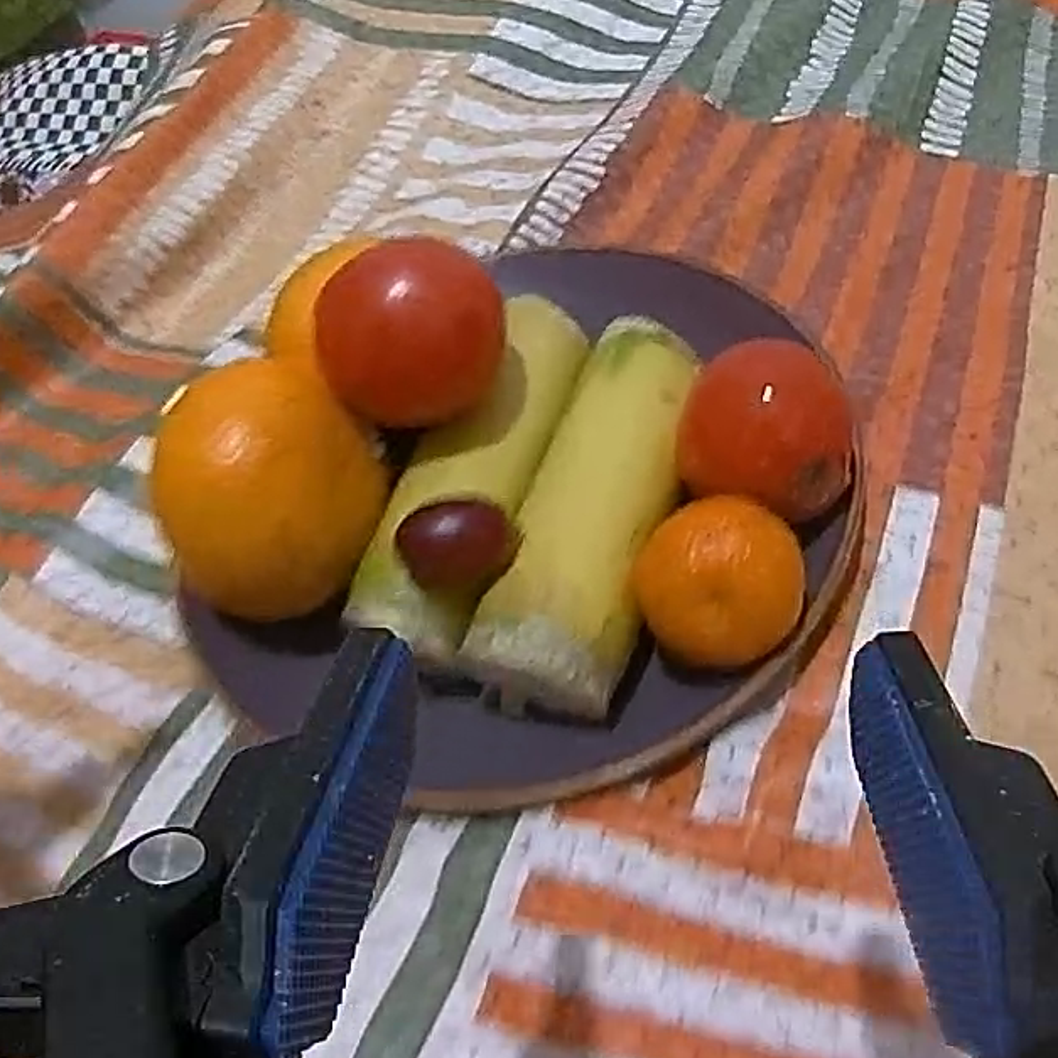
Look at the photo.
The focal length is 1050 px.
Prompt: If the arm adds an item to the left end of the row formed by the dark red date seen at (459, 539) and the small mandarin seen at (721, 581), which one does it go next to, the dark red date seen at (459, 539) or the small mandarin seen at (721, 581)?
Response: the dark red date

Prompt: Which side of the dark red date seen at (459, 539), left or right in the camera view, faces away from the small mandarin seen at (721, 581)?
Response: left

